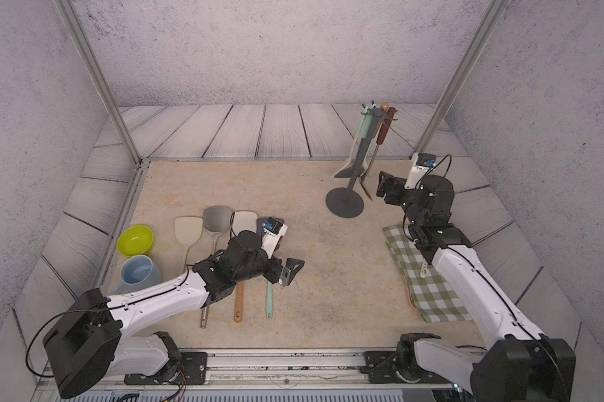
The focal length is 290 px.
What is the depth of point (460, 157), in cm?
99.9
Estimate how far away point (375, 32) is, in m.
0.891
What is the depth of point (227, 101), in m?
1.071
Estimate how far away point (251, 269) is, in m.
0.670
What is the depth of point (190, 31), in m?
0.889
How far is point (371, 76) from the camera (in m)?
0.998
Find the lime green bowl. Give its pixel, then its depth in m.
(135, 240), 0.978 m
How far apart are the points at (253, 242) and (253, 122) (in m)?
0.621
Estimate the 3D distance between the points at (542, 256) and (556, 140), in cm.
28.1
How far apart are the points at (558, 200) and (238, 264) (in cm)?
74.1
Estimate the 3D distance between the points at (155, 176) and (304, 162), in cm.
61.3
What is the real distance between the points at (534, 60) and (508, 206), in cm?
37.9
